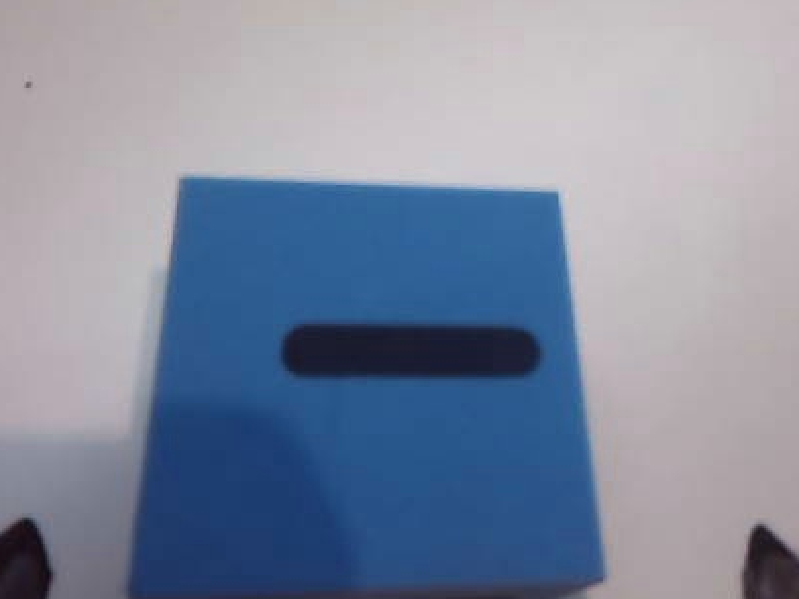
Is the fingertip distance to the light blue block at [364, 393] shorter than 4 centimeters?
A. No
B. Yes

B. Yes

